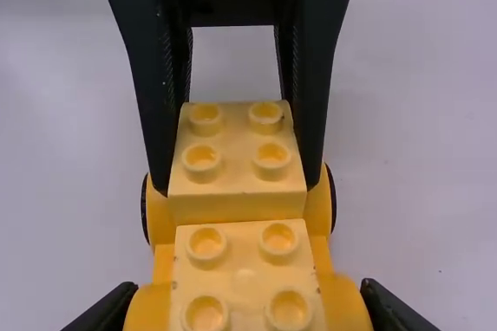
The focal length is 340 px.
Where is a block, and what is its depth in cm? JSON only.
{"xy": [237, 171], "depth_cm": 8.5}
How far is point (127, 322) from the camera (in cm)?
7.0
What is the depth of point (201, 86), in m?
0.19
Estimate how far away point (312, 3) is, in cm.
8.0
